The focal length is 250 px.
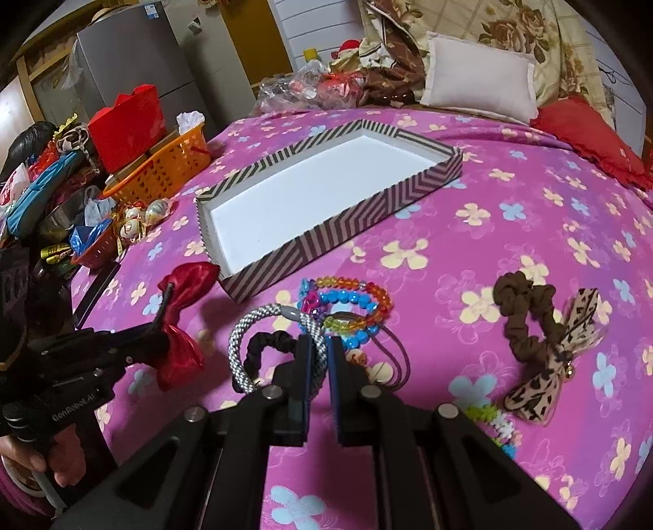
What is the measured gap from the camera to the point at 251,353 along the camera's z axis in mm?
192

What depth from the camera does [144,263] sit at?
35.2cm

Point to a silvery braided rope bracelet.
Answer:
(244,338)

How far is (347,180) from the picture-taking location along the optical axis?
32.4 cm

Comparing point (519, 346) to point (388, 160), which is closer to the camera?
point (519, 346)

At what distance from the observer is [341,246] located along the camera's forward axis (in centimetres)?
24.9

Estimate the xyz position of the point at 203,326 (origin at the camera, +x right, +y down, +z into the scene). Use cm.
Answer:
(-11.3, 4.8, 23.1)

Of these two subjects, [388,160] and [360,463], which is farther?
[388,160]

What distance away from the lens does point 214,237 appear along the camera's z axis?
12.30 inches

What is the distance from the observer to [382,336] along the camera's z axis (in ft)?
0.585

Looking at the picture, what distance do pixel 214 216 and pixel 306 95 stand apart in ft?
2.507

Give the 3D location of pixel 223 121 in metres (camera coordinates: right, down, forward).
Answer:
(-0.673, -1.154, 1.471)

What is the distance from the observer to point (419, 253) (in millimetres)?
217

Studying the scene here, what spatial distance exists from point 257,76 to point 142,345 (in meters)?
1.533

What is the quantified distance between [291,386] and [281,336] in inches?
4.47

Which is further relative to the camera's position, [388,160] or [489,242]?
[388,160]

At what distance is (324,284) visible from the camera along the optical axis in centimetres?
21.7

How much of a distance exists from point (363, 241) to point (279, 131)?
531 mm
